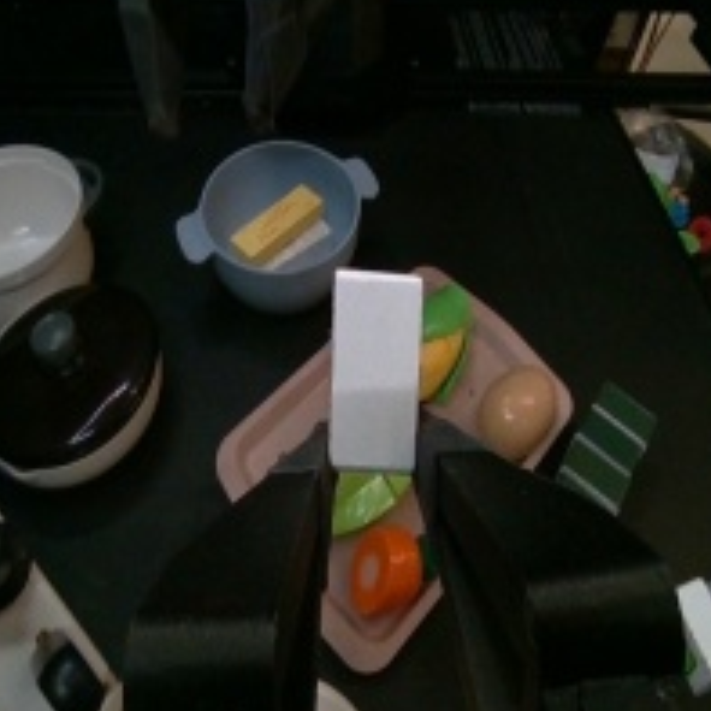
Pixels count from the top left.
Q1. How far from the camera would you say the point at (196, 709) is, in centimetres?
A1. ~7.0 centimetres.

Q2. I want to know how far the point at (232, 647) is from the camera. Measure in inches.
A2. ~2.8 inches.

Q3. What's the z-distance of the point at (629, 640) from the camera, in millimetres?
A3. ~71 millimetres.

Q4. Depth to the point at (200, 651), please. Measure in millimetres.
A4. ~70 millimetres.

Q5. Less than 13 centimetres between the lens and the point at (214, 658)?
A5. Yes.

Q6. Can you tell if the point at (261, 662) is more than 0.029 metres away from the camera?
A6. Yes.

